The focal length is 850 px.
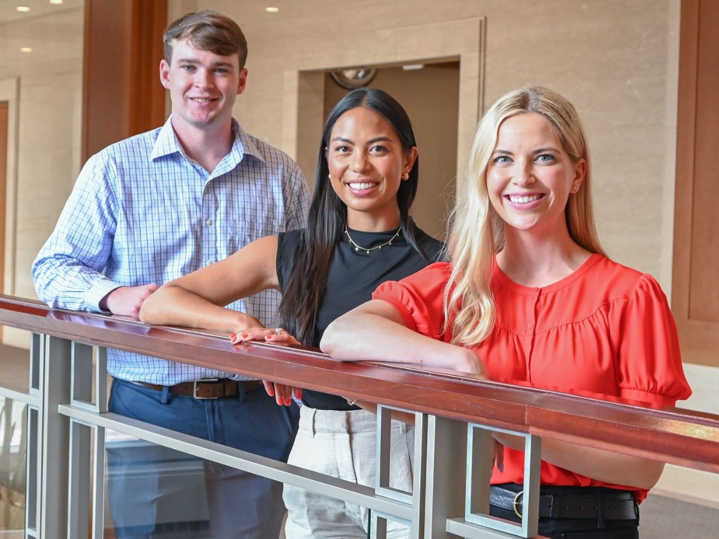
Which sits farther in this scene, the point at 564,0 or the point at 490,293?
the point at 564,0

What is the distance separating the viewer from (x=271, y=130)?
6196 mm

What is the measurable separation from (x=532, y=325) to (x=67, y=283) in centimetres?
119

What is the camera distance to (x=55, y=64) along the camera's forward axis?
700cm

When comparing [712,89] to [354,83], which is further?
[354,83]

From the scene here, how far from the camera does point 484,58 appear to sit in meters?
5.17

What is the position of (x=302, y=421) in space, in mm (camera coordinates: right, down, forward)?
(-116, 312, 1741)

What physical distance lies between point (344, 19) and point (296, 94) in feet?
2.09

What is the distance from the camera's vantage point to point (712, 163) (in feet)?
14.2

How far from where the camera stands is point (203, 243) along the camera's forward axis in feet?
7.69

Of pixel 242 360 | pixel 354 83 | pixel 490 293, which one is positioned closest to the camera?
pixel 242 360

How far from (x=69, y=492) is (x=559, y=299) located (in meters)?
1.06

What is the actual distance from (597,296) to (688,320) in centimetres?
321

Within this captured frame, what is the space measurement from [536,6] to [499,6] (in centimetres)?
25

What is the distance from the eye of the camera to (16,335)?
1.93 m

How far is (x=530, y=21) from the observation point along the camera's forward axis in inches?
196

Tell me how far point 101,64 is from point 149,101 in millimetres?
436

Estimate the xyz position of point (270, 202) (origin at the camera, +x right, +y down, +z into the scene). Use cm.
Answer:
(-26, -19, 243)

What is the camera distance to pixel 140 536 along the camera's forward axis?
1629 mm

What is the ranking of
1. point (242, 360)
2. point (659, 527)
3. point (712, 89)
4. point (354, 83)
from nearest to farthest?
point (242, 360) < point (659, 527) < point (712, 89) < point (354, 83)

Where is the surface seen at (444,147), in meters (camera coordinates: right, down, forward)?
(0.73, -1.05, 7.28)

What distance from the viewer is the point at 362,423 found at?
1.65m

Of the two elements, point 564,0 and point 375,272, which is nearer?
point 375,272
